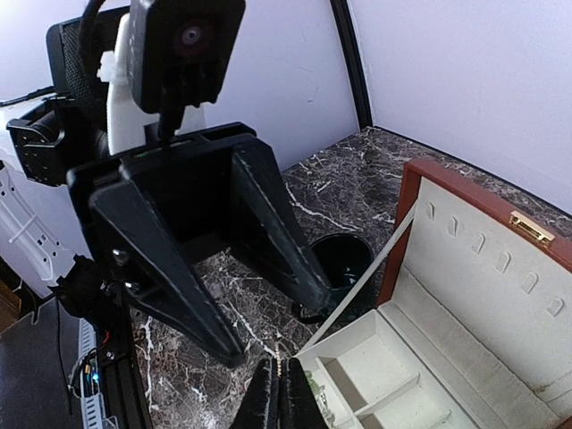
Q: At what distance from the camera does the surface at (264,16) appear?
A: Its depth is about 578 millimeters.
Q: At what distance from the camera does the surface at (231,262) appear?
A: Its depth is about 532 millimeters.
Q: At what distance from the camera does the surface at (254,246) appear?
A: Its depth is about 150 millimeters.
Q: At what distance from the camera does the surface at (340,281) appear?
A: Its depth is about 412 millimeters.
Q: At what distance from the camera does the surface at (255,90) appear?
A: Its depth is about 651 millimeters.
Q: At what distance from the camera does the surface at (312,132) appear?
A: Its depth is about 772 millimeters.
